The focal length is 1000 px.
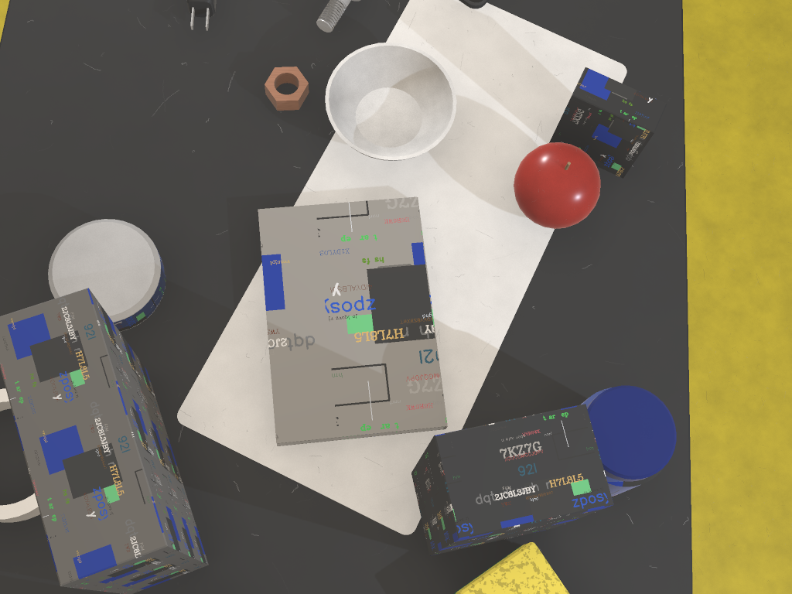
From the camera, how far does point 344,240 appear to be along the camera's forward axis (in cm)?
81.2

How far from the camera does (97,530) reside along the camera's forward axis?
1.787ft

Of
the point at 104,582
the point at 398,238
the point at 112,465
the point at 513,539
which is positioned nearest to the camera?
the point at 112,465

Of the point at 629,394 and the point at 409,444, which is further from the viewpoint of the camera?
the point at 409,444

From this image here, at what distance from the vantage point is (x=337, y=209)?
819mm

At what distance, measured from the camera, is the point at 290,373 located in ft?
2.543

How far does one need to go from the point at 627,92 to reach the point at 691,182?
1.111 meters

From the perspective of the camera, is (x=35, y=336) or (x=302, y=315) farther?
(x=302, y=315)

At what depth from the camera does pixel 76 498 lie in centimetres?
54.9

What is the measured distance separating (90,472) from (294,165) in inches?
14.40

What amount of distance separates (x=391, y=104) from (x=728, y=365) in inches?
42.71

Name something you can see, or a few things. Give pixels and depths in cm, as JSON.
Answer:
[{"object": "book", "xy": [349, 322], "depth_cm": 79.1}, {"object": "box", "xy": [96, 449], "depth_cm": 55.8}]

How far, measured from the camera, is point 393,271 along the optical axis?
0.806m

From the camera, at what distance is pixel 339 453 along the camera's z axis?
77.3 centimetres

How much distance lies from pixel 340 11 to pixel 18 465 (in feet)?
1.500

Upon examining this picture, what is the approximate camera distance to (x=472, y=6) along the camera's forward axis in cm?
89.8

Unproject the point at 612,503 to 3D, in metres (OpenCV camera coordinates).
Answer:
(0.131, 0.125, 0.607)

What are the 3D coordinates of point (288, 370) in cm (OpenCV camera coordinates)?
(-8.3, 5.7, 77.6)
